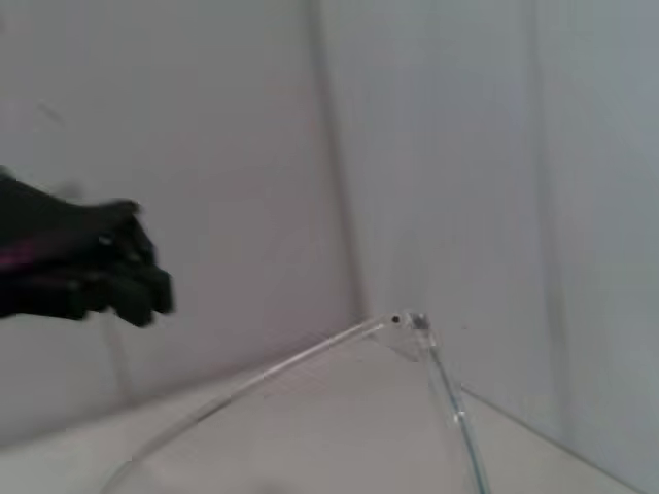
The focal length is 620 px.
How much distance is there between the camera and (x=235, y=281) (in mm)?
907

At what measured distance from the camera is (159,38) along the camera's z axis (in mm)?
791

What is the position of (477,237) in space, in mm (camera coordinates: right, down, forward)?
(157, -13, 696)

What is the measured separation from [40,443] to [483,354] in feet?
1.86

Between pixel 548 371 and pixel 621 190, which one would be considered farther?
pixel 548 371

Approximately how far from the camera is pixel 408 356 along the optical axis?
911 mm

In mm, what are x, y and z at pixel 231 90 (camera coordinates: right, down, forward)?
(-142, -214, 845)

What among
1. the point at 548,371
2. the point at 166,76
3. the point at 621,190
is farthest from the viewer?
the point at 166,76

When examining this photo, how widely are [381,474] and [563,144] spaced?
1.248ft

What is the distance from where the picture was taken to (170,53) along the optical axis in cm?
80.1

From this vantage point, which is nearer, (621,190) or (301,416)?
(621,190)

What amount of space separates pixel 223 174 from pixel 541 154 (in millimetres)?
449

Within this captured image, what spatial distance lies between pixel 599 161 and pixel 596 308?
13.7 cm

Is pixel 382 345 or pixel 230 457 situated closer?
pixel 230 457

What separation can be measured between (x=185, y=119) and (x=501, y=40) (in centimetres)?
42.9

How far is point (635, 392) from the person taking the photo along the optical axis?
1.825ft

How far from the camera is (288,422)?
2.581ft

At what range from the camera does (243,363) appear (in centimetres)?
94.1

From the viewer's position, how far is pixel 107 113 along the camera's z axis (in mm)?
785

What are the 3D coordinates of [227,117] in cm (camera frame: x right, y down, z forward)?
(-14.9, -17.8, 85.1)

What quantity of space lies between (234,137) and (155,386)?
14.51 inches

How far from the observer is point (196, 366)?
2.986ft

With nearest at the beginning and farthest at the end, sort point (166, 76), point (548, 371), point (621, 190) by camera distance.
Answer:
point (621, 190), point (548, 371), point (166, 76)
